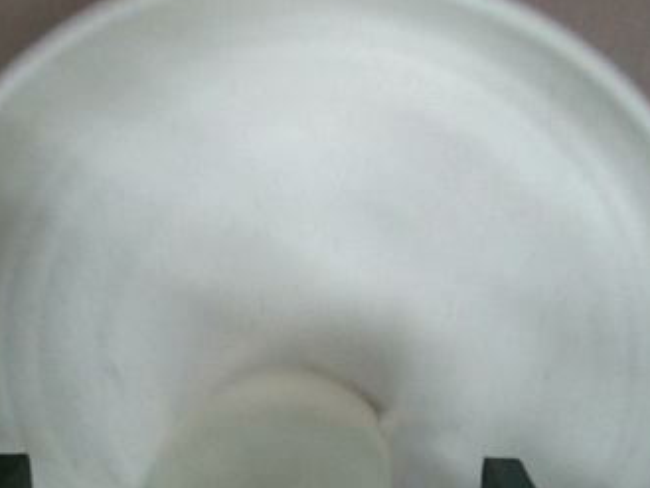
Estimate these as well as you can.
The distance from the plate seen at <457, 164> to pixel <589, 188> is 31 millimeters.
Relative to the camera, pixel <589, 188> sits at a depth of 178 millimeters.
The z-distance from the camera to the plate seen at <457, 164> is 180 millimeters.
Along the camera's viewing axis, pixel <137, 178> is 183 millimeters out.
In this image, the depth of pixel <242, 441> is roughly 194 millimeters.
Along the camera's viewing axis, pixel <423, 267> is 188 millimeters out.
